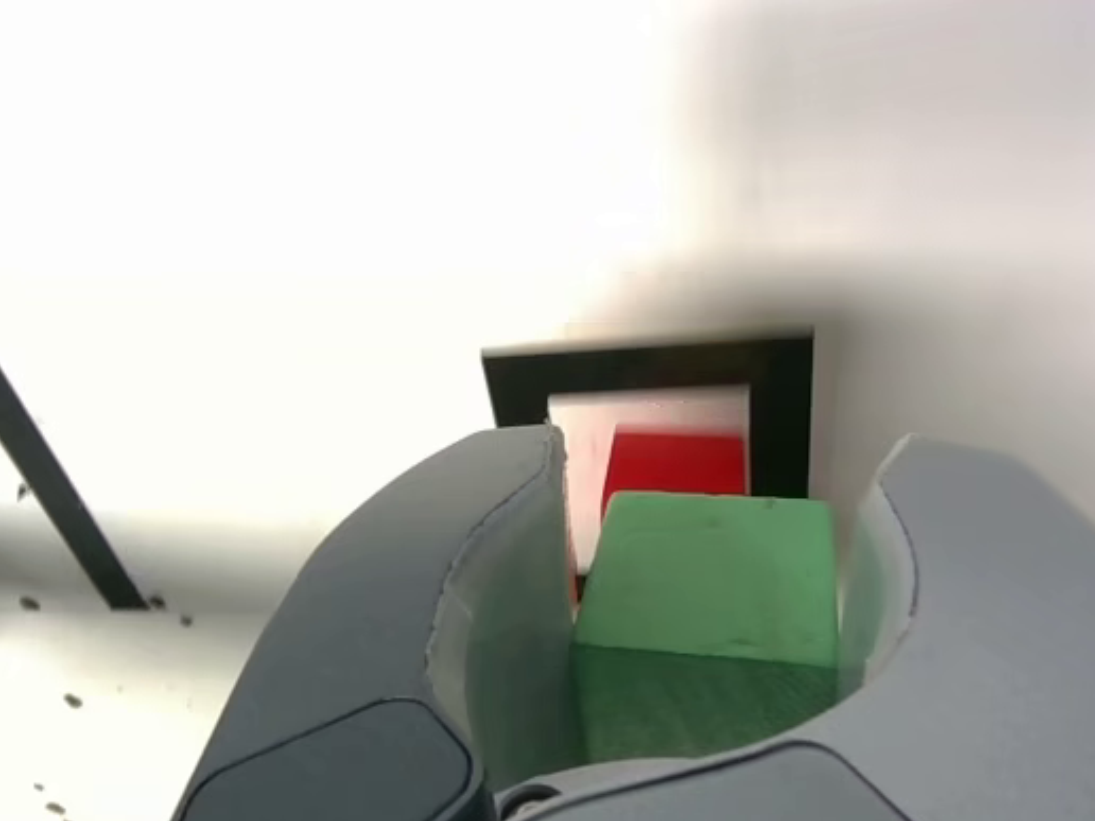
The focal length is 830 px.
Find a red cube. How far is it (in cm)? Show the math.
Pixel: (675, 459)
Opposite edges: (607, 473), (745, 473)
Size in the image = 745 − 607 = 138 px
Actual size ≈ 4.0 cm
Depth = focal length × actual size ÷ size in the image = 830 × 4.0 ÷ 138 = 24.1 cm
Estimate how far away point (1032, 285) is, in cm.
21.3
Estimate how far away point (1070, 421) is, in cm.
23.5
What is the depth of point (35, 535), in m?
0.333
